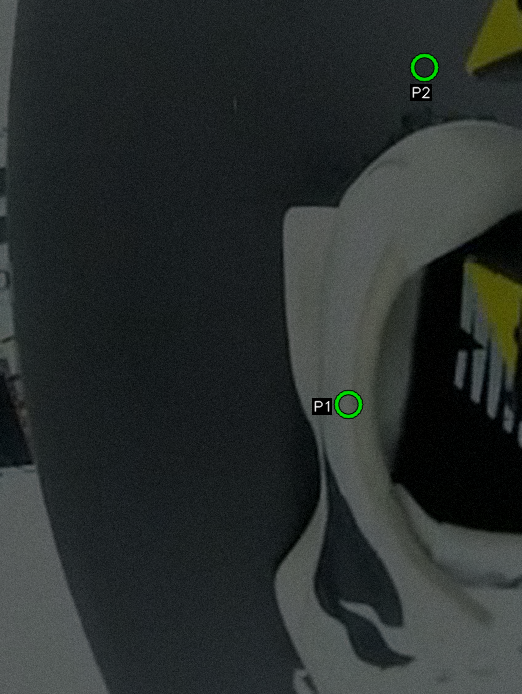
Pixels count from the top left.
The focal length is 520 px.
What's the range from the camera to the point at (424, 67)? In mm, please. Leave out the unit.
184
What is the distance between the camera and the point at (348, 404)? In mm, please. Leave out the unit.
115
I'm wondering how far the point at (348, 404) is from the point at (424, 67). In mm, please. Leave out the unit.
151
